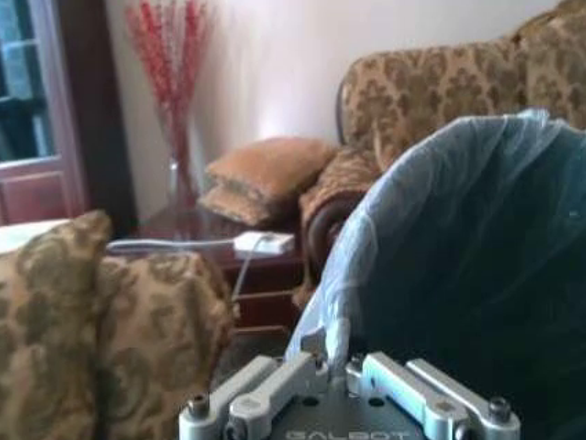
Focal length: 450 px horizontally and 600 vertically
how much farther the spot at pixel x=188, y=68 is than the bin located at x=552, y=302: 1.88 m
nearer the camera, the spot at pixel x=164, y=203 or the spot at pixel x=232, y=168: The spot at pixel x=232, y=168
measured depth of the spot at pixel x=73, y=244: 0.89 m
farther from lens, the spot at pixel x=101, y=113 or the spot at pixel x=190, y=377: The spot at pixel x=101, y=113
